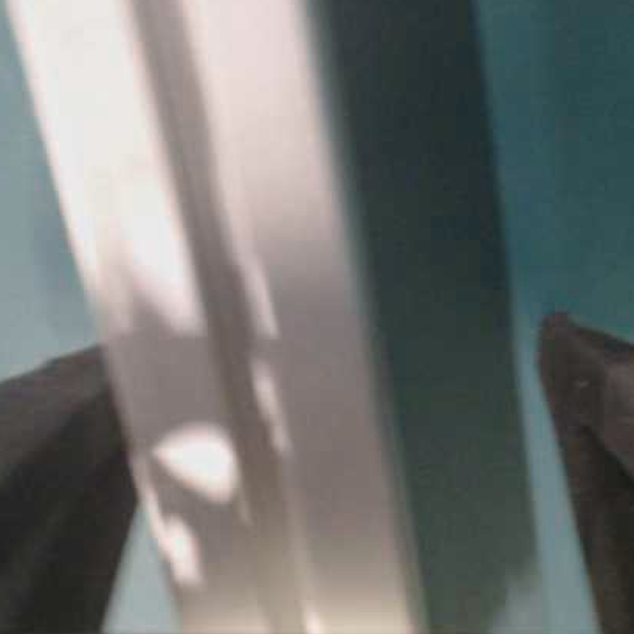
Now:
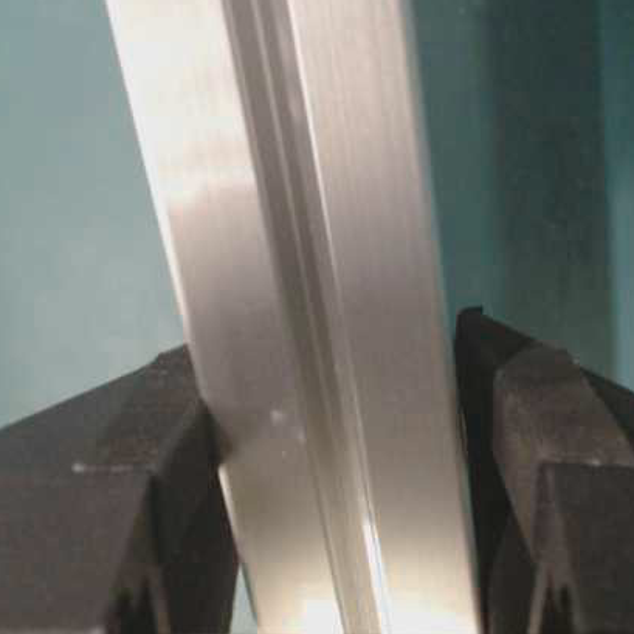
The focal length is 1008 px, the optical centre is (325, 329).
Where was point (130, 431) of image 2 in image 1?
on the gripper
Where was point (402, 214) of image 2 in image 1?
moved
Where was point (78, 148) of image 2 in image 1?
out of view
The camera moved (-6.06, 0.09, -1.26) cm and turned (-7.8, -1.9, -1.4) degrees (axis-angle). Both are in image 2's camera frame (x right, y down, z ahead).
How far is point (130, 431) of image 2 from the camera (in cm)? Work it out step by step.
Match in image 1: it moves with the camera, so can't triangulate
Estimated depth ~ 10.4 cm
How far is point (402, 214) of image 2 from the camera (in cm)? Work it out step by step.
Match in image 1: it moved, so can't triangulate
Estimated depth ~ 11.0 cm
